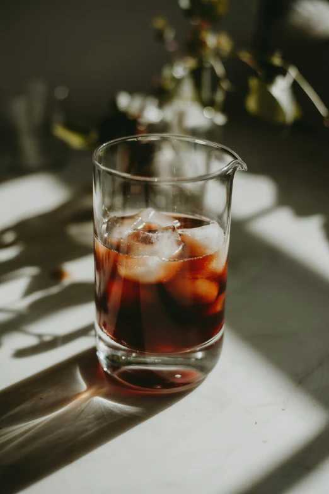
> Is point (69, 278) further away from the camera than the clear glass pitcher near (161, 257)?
Yes.
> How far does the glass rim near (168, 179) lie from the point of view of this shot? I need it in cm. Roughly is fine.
45 centimetres.
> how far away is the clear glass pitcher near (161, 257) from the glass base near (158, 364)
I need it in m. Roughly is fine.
0.07 metres.
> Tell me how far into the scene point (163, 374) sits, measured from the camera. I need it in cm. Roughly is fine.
51 centimetres.
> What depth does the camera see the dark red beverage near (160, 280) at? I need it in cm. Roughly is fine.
49 centimetres.
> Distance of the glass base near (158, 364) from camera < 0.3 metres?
No.
